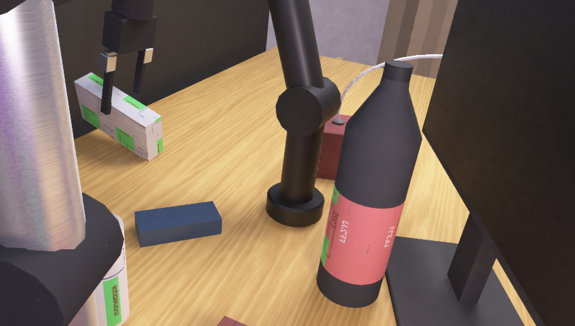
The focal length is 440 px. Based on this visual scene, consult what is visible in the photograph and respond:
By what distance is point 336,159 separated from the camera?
0.849 meters

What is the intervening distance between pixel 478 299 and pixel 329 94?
0.348 m

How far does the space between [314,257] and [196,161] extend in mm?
346

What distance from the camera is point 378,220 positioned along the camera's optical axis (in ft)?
1.669

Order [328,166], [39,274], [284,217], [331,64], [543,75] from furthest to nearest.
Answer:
1. [331,64]
2. [328,166]
3. [284,217]
4. [543,75]
5. [39,274]

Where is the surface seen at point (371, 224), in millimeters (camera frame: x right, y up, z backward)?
(98, -72, -511)

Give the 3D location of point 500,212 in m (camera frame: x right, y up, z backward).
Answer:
(0.238, -0.055, -0.490)

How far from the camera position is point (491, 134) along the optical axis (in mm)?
532

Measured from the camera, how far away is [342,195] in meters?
0.516

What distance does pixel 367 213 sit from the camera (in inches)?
19.88

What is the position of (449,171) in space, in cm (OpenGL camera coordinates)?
(24.1, -1.3, -65.0)

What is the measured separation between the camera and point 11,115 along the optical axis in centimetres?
24.8

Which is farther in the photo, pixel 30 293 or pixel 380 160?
pixel 380 160

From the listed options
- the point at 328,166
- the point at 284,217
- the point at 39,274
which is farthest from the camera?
the point at 328,166

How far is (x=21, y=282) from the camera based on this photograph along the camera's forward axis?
28.0 centimetres

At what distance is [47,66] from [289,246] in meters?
0.477

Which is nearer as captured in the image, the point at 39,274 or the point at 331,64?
the point at 39,274

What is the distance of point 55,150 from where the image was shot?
0.898 feet

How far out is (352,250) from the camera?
53.2cm

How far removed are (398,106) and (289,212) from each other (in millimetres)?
295

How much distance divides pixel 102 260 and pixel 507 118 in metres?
0.443

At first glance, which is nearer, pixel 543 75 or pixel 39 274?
pixel 39 274

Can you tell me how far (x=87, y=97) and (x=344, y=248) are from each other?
1.925 ft
